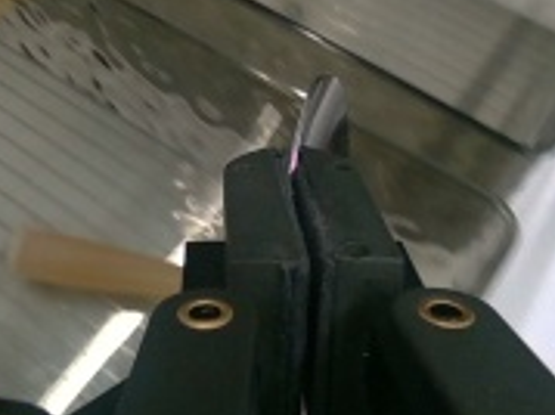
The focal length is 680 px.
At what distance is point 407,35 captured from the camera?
1.088 ft

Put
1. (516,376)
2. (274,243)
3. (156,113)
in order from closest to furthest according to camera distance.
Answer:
1. (516,376)
2. (274,243)
3. (156,113)

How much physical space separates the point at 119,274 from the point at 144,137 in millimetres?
67

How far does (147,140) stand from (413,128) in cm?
11.7

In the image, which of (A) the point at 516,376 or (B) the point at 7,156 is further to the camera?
(B) the point at 7,156

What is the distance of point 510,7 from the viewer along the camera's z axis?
34.6cm

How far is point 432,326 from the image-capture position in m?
0.07

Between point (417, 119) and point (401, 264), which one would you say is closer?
point (401, 264)

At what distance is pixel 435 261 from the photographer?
238 millimetres

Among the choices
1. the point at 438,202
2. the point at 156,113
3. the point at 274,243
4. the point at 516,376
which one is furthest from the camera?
the point at 156,113

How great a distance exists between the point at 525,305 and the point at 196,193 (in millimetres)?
135

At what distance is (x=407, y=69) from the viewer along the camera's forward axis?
1.052ft

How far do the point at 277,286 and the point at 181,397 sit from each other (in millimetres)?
23

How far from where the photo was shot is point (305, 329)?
8.4 centimetres

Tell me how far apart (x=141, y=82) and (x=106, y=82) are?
0.02 meters

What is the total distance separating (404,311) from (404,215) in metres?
0.16

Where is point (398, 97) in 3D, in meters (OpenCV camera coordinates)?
(0.039, -0.036, 0.219)

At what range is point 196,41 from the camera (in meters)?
0.22

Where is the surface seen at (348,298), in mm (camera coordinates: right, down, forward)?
(8, 11, 81)

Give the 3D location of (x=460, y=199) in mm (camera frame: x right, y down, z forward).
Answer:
(54, -3, 206)

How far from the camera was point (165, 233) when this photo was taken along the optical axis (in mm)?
265

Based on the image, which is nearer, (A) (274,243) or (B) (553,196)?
(A) (274,243)

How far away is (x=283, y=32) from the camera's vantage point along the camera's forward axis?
0.23 meters
